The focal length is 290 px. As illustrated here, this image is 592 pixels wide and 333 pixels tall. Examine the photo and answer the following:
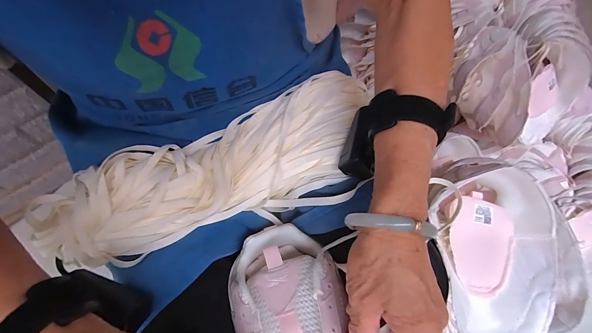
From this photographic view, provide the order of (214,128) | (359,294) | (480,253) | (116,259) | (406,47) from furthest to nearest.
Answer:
(480,253), (214,128), (116,259), (406,47), (359,294)

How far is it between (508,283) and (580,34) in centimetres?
57.4

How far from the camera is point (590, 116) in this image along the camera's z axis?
0.669 m

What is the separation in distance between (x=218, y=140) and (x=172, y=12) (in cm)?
13.2

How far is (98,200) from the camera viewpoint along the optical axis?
0.858 feet

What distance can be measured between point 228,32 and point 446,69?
179 millimetres

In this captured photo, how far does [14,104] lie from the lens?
518 mm

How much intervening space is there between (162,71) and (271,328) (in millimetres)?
231

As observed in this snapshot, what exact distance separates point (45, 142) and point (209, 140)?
52.3cm

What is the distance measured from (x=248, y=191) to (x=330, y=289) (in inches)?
5.03

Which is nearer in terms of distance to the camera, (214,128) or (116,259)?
(116,259)

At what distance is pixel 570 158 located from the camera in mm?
647

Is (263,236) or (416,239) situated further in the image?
(263,236)

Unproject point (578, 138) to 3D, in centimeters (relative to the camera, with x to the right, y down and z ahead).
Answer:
(65.1, -6.5, 65.9)

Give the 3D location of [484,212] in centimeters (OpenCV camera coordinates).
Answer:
(25.6, 6.3, 38.7)

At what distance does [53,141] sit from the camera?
24.35 inches

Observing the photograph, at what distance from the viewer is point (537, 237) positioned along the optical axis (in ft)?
1.219

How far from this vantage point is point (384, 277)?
0.188 meters

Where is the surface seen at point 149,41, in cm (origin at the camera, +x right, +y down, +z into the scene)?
(-11.1, -9.5, 21.7)

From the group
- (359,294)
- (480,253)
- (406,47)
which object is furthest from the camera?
(480,253)

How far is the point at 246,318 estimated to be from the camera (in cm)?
24.0

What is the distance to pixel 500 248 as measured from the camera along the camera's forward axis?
381mm

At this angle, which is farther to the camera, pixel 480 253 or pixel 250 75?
pixel 480 253
